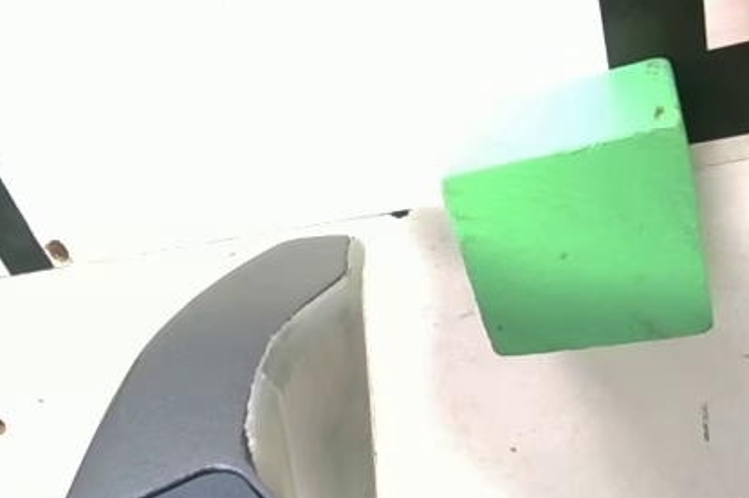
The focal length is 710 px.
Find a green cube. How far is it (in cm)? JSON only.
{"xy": [573, 208], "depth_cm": 11.9}
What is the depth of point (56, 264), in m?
0.221
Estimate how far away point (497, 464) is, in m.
0.211
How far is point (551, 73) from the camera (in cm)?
14.6
